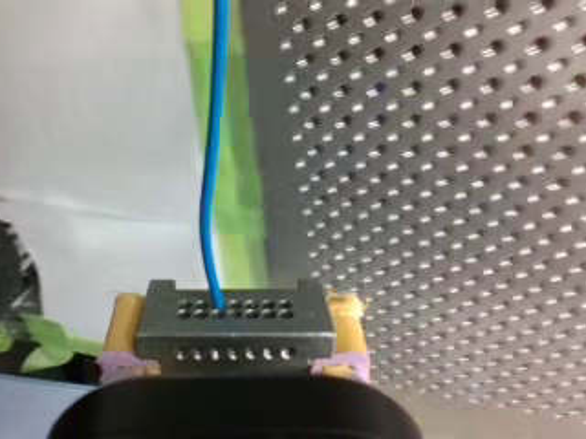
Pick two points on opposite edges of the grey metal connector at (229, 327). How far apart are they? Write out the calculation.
True size ≈ 4.1 cm
Edge pixels: (138, 327), (332, 327)
Size in pixels = 332 - 138 = 194 px
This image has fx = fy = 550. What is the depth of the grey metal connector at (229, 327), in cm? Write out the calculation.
Distance from the camera = focal length · true size / size in pixels = 550 · 4.1 / 194 = 11.6 cm
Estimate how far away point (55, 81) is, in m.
0.42
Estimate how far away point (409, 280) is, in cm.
39.7
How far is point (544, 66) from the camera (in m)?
0.28
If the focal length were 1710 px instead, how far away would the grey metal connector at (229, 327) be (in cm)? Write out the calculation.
Distance from the camera = focal length · true size / size in pixels = 1710 · 4.1 / 194 = 36.1 cm
